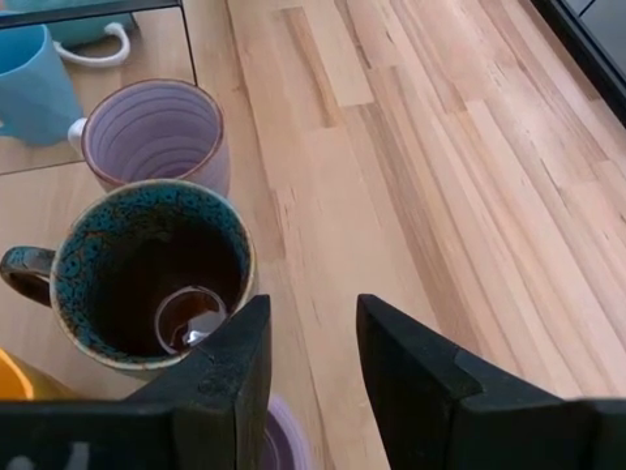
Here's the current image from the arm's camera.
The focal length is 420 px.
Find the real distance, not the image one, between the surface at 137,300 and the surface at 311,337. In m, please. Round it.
Around 0.14 meters.

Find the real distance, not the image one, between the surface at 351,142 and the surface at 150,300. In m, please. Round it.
Around 0.26 meters.

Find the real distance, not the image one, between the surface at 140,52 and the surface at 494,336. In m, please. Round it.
Around 0.48 meters.

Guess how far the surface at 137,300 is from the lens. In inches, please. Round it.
It's 10 inches away.

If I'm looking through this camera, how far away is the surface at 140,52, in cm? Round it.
Depth: 49 centimeters.

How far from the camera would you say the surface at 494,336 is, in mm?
358 millimeters from the camera.

